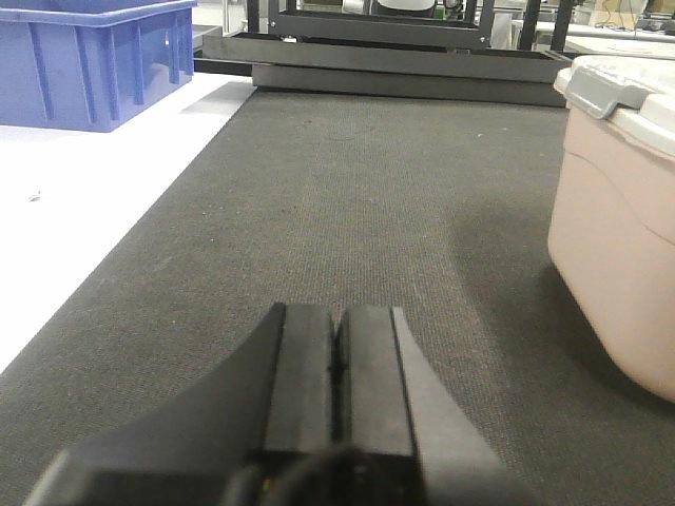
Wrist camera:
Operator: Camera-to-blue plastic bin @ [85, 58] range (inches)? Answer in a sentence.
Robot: The blue plastic bin @ [85, 58] lies at roughly 27.5 inches from the camera.
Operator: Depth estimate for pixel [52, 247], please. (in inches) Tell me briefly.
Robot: By my estimate, pixel [52, 247] is 17.1 inches from the camera.
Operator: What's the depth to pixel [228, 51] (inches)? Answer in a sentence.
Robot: Seen from the camera, pixel [228, 51] lies at a depth of 39.7 inches.
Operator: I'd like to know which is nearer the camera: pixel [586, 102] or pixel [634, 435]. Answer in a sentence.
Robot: For pixel [586, 102] versus pixel [634, 435], closer to the camera is pixel [634, 435].
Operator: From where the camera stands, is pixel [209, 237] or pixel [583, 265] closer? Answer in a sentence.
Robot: Measured from the camera, the closer of pixel [209, 237] and pixel [583, 265] is pixel [583, 265].
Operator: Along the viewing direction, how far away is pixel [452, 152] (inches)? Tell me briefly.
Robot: The distance between the lens and pixel [452, 152] is 27.5 inches.
